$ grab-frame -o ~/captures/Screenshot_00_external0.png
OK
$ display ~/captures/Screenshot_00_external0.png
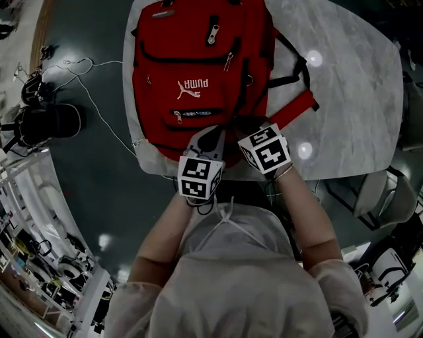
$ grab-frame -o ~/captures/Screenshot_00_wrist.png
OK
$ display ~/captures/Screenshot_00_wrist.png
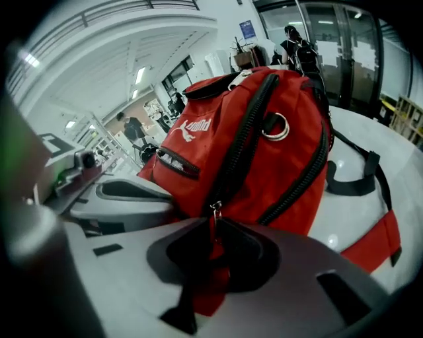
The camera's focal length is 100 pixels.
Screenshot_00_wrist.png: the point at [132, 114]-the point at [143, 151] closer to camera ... the point at [143, 151]
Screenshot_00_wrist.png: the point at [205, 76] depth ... 2.2 meters
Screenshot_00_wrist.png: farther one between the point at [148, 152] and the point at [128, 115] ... the point at [128, 115]
